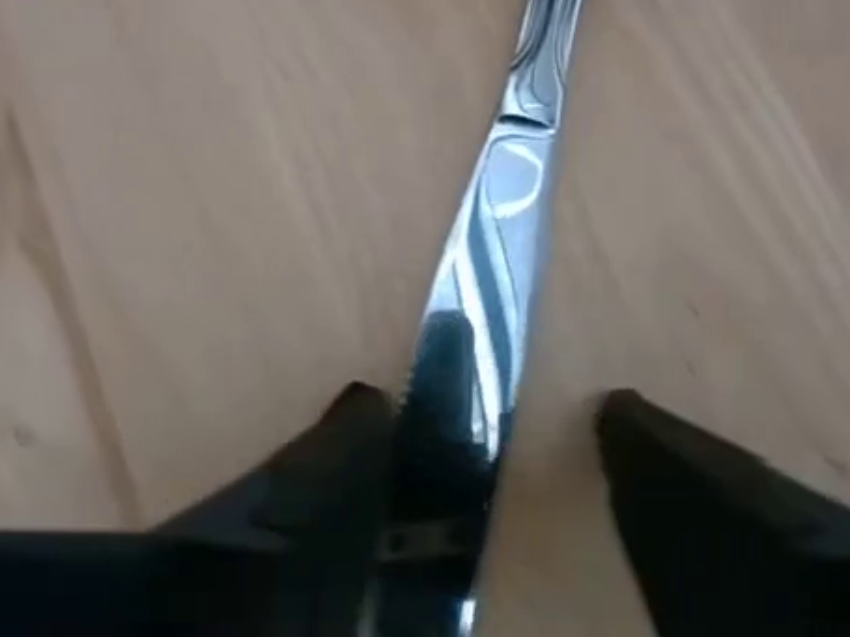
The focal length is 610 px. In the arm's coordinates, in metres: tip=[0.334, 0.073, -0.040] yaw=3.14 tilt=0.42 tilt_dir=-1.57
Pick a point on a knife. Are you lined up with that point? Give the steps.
Knife: at (467, 365)
Going straight down, the gripper lands at: (499, 406)
Offset right in the image ~ -0.007 m
Offset up in the image ~ 0.009 m
Image right, in the arm's axes = (cos(yaw), sin(yaw)) = (cos(3.14), sin(3.14)) = (-1.000, 0.002)
Image up, in the arm's axes = (-sin(yaw), cos(yaw)) = (-0.002, -1.000)
Move = offset right * image right + offset up * image up = -0.007 * (-1.000, 0.002) + 0.009 * (-0.002, -1.000) = (0.007, -0.009) m
New position = tip + move = (0.334, 0.073) + (0.007, -0.009) = (0.341, 0.064) m
Distance to move = sqrt(0.007**2 + (-0.009)**2) = 0.011 m
Lined up (within 0.02 m)? 0.011 < 0.02, so yes
